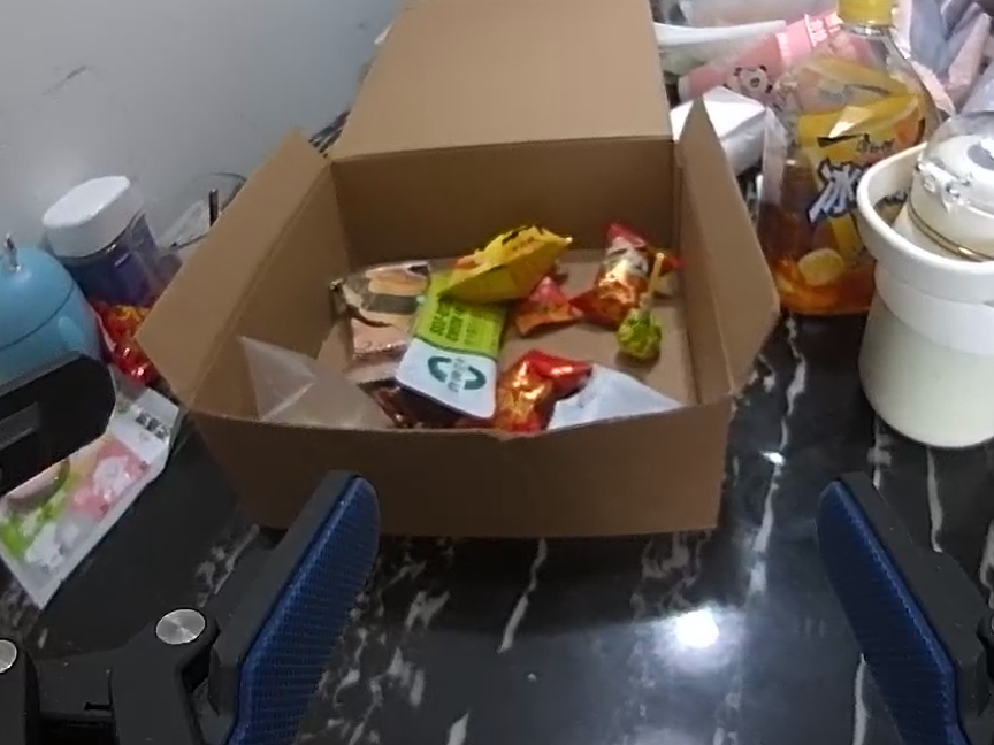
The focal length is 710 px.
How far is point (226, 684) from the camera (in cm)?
6.7
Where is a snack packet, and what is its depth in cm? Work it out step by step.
Location: (495, 275)
Endpoints: (456, 298), (563, 235)
Apparent size = sqrt((563 - 456)^2 + (298 - 235)^2) = 124 px
Actual size ≈ 7.3 cm
Depth = focal length * actual size / apparent size = 710 * 7.3 / 124 = 41.8 cm
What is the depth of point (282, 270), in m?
0.38
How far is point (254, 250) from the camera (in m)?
0.35
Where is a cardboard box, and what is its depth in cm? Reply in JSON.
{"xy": [501, 108], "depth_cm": 47.5}
